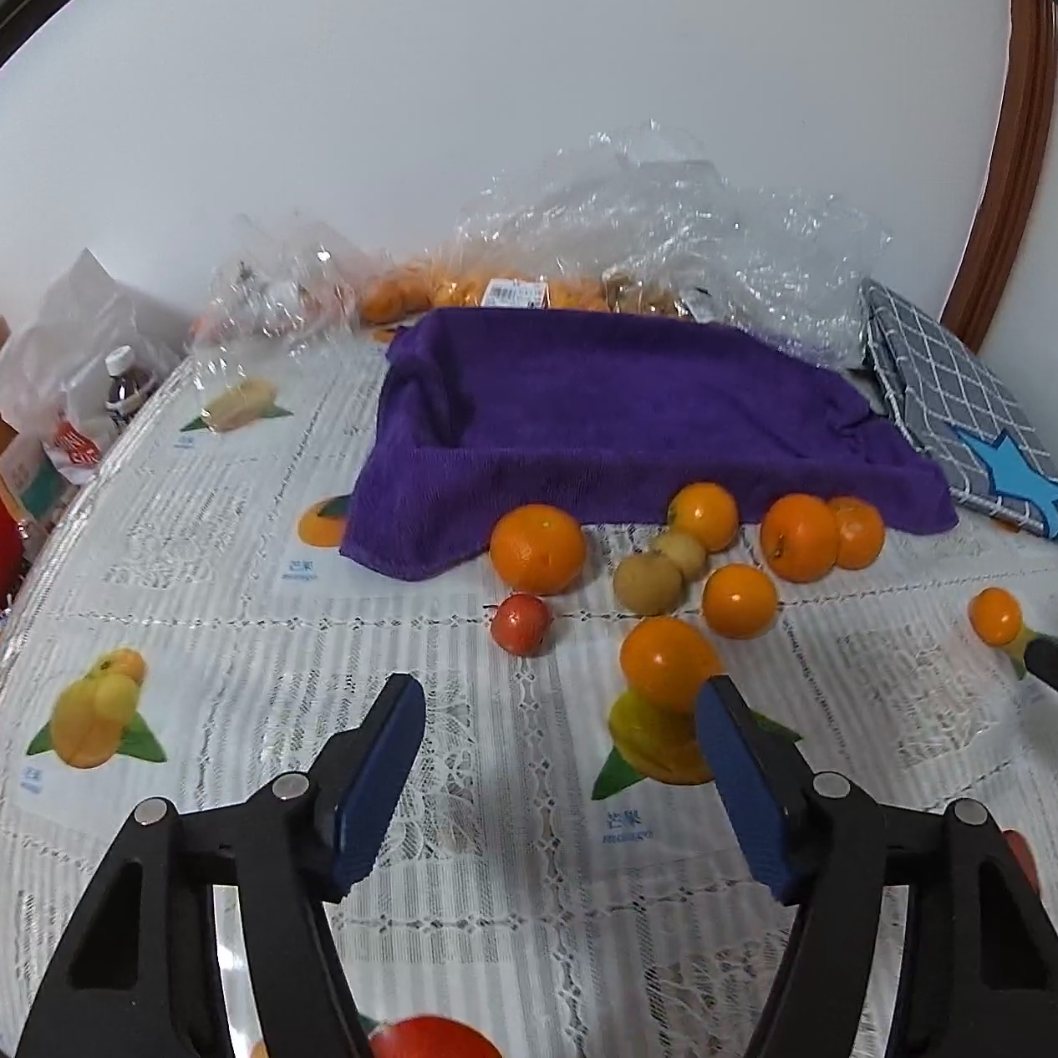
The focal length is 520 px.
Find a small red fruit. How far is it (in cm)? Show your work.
Pixel: (519, 626)
Edge pixels: (506, 651), (534, 596)
Size in the image = √((534 − 506)² + (651 − 596)²) = 62 px
Physical size ≈ 2.3 cm
Distance from the camera = focal length × physical size / size in the image = 520 × 2.3 / 62 = 19.3 cm
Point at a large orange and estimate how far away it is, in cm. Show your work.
Pixel: (537, 546)
Edge pixels: (490, 549), (586, 549)
Size in the image = 586 − 490 = 96 px
Physical size ≈ 4.0 cm
Distance from the camera = focal length × physical size / size in the image = 520 × 4.0 / 96 = 21.7 cm
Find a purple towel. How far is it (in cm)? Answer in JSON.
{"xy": [584, 414], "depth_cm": 32.5}
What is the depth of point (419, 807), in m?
0.151
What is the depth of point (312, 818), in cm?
6.7
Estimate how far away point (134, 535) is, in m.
0.217
